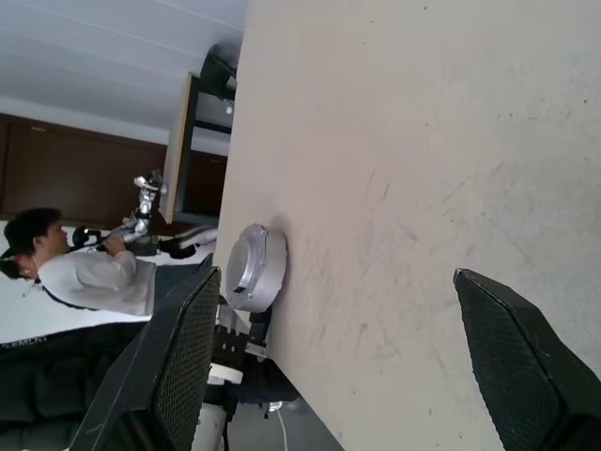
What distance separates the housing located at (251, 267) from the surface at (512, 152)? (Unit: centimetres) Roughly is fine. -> 26 centimetres
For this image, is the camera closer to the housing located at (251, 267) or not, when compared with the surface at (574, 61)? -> no
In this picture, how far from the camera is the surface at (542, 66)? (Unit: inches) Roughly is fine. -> 6 inches
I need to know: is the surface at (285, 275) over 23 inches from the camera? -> no
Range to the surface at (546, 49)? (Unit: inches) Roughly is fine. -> 5 inches
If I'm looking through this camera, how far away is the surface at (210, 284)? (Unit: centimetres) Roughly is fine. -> 10 centimetres
